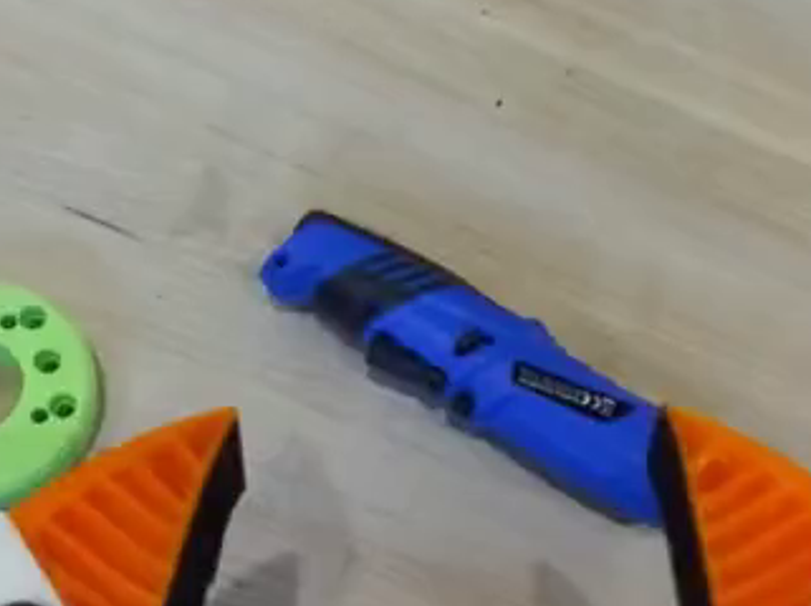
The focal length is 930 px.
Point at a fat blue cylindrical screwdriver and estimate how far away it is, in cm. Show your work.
Pixel: (466, 364)
Endpoints: (447, 418), (511, 313)
Apparent span = √((511 − 447)² + (418 − 313)²) = 123 px
Real span ≈ 5.1 cm
Distance from the camera = focal length × real span / apparent span = 930 × 5.1 / 123 = 38.6 cm
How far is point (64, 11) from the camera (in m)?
0.434
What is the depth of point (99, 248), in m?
0.396
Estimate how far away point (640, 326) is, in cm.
43.7
